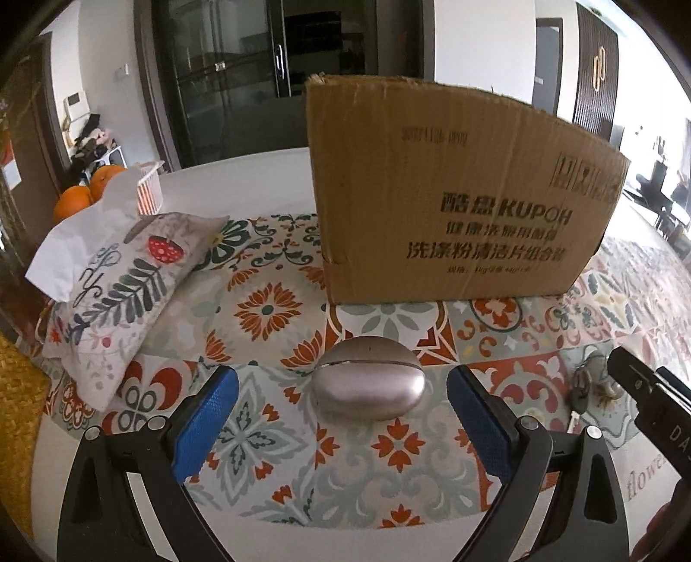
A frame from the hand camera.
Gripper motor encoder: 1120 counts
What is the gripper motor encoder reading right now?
1120 counts

If you measured straight from point column 507, row 352 to the rounded pinkish metallic case located at column 371, row 379 with a ruler, what would you get (centimetres)? Digits only.
10.9

Compute the depth of the rounded pinkish metallic case located at column 371, row 379 in camera coordinates. Measure in centimetres. Digits only.
13.5

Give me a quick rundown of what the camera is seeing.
A table with a colourful floral-patterned cover holds a printed cardboard box, a rounded metallic pinkish object, a patterned fabric pouch with white tissue coming out, and some keys. Orange fruit sits behind the pouch, and dark-framed glass doors are in the background. Black gripper fingers with blue pads reach in from the bottom of the view.

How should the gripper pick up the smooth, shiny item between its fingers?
Close on its sides gently and evenly, since the smooth curved surface could slip or get scratched.

